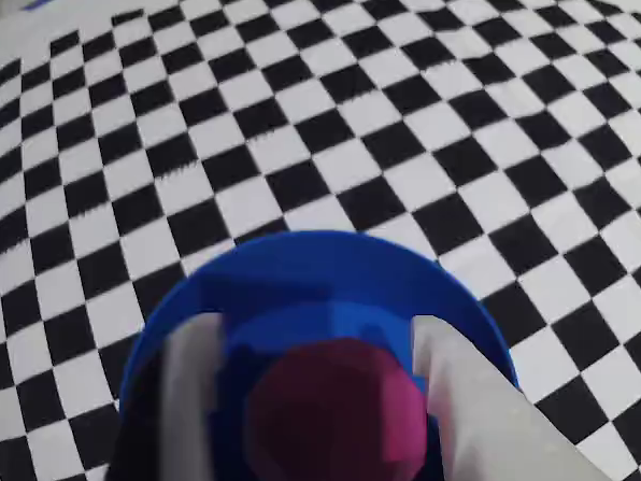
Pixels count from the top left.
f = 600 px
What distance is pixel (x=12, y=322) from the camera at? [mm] The camera is 202 millimetres from pixel (x=12, y=322).
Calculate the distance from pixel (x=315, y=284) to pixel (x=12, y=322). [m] ~0.126 metres
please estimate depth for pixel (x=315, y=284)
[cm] Close to 18.6 centimetres.
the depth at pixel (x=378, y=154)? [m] Pixel (x=378, y=154) sits about 0.228 metres away.
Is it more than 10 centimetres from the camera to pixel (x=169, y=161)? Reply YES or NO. YES.
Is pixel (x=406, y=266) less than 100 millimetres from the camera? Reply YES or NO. NO.
